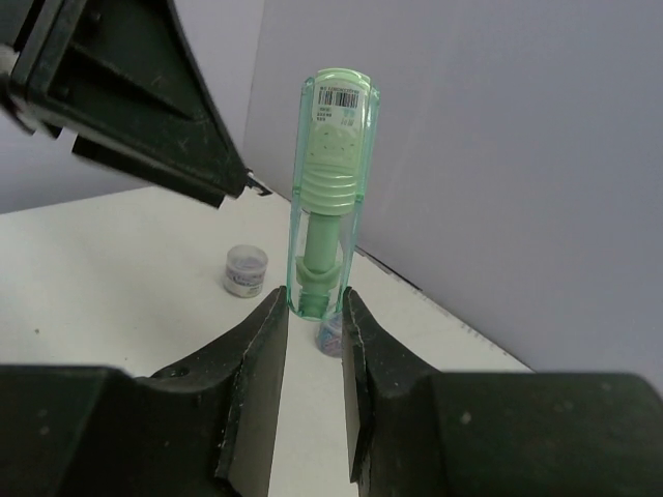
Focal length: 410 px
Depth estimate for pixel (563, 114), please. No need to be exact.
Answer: It's roughly 52 centimeters from the lens.
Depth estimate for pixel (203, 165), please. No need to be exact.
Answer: It's roughly 17 centimeters from the lens.
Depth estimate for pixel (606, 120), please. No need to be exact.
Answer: It's roughly 49 centimeters from the lens.
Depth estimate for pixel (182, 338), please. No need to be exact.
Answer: It's roughly 50 centimeters from the lens.
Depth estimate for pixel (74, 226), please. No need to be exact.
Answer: It's roughly 61 centimeters from the lens.
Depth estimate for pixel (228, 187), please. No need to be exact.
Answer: It's roughly 18 centimeters from the lens.
